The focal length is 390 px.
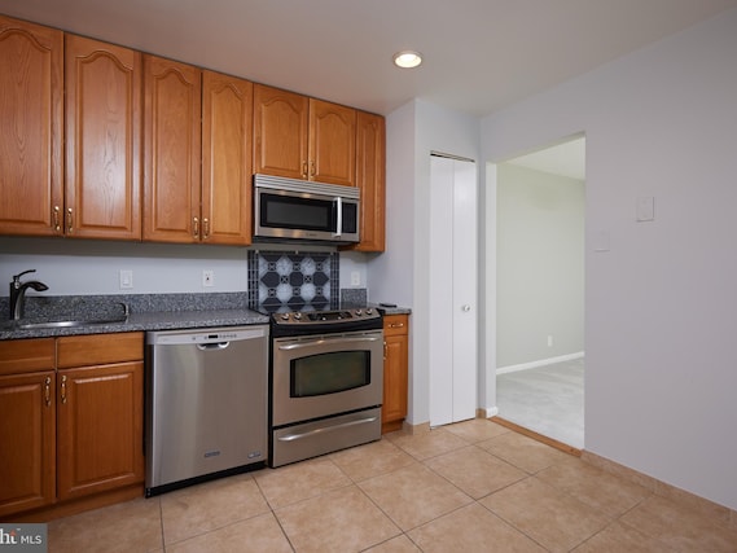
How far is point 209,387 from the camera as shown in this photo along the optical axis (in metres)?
2.10

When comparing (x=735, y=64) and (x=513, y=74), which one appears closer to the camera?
(x=735, y=64)

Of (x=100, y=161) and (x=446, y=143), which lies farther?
(x=446, y=143)

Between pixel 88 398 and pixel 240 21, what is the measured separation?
198cm

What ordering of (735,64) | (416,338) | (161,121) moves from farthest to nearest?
1. (416,338)
2. (161,121)
3. (735,64)

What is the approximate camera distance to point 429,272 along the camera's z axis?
285 cm

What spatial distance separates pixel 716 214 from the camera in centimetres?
186

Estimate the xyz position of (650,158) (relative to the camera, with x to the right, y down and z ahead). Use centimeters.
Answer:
(155, -64, 210)

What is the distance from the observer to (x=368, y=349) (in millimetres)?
2647

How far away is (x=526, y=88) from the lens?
262 centimetres

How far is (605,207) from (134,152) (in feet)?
9.01

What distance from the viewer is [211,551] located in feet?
5.27

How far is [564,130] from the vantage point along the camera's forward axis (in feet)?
8.34

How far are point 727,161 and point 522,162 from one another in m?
2.69

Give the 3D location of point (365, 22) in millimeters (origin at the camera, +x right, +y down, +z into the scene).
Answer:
(-11, -1262, 1926)

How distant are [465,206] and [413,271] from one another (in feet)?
2.36

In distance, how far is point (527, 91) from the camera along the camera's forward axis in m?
2.66

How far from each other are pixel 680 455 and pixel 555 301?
313 centimetres

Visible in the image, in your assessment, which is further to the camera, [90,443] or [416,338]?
[416,338]

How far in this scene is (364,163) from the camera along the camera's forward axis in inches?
116

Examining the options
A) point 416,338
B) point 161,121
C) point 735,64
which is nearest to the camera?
point 735,64

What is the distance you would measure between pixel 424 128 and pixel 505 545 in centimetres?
251

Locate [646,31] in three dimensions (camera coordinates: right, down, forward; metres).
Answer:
(1.43, -1.25, 1.97)
